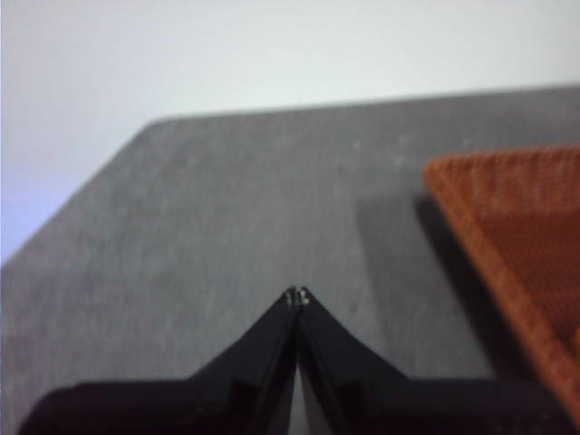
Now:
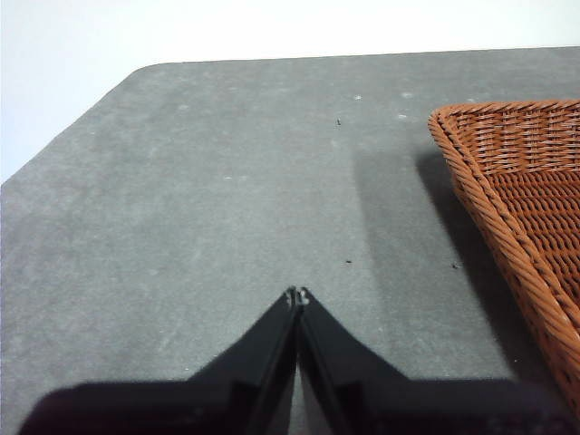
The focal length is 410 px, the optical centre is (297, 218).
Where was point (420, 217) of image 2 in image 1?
[420, 260]
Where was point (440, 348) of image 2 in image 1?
hidden
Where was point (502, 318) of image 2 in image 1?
[501, 360]
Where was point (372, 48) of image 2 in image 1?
[368, 95]
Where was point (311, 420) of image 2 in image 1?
on the gripper
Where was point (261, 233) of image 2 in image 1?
[269, 282]
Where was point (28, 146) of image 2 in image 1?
[45, 199]
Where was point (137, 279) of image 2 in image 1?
[153, 332]
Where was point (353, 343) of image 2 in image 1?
on the gripper
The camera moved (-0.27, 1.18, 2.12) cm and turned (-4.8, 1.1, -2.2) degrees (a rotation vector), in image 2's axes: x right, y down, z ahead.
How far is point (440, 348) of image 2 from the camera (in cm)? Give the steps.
Same point in image 1: hidden, so can't triangulate
Estimated depth ≈ 24.0 cm
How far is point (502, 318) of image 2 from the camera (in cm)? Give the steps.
Same point in image 1: (501, 360)
Lens distortion: small
Without the rotation = (501, 360) rotated by (4.8, -1.1, 2.2) degrees = (482, 329)
Parallax in x = 482 - 502 = -20 px
Pixels from centre = 482 - 297 = 185 px
Depth = (focal length · move right - pixels from centre · move ahead) / parallax = (410 · (-0.27) - 185 · 2.12) / (-20) = (-110.7 - 392.2) / (-20) = -502.9 / (-20) = 25.1 cm
